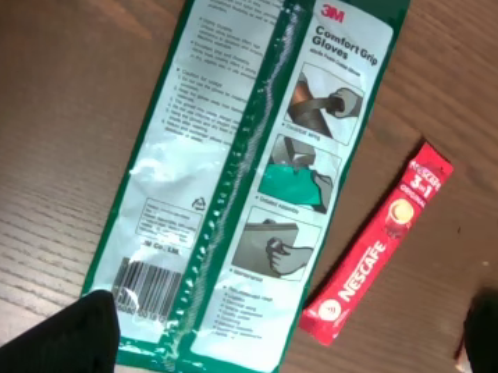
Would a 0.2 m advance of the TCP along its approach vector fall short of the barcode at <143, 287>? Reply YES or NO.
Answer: NO
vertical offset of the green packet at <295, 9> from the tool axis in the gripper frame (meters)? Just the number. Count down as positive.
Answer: -0.031
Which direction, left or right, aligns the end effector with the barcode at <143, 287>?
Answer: left
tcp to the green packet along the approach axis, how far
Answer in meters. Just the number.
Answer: 0.224
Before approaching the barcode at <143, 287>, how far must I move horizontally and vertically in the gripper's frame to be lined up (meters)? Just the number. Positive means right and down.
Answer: -0.086, 0.115
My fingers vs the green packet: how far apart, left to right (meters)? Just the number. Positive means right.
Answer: 0.004
